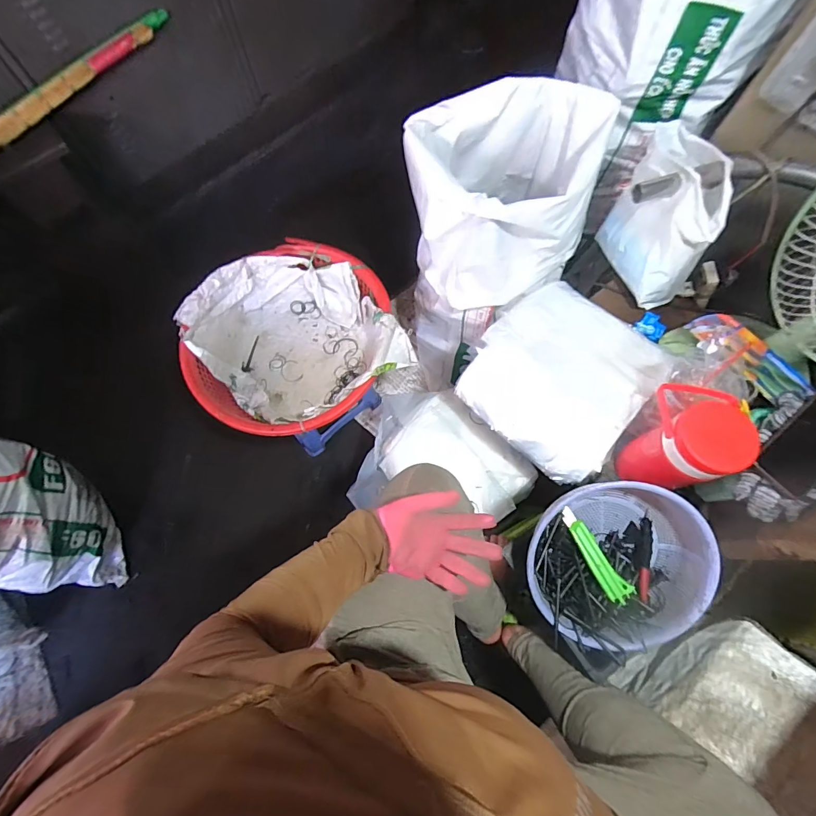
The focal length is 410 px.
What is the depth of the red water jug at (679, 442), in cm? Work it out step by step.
Edge pixels: (617, 454), (759, 454)
Real size ≈ 23.8 cm
Size in pixels = 759 − 617 = 142 px
Depth = focal length × real size ÷ size in pixels = 410 × 23.8 ÷ 142 = 68.7 cm
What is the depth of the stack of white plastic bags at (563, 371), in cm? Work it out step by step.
Edge pixels: (490, 326), (627, 427)
Real size ≈ 32.7 cm
Size in pixels = √((627 − 490)² + (427 − 326)²) = 170 px
Depth = focal length × real size ÷ size in pixels = 410 × 32.7 ÷ 170 = 78.9 cm
